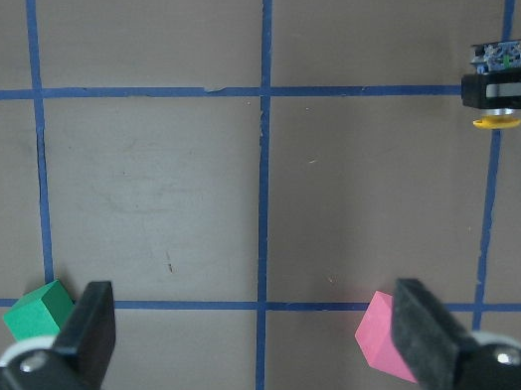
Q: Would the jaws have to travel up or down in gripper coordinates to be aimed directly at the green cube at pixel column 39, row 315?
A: down
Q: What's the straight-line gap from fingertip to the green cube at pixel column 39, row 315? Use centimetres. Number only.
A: 38.9
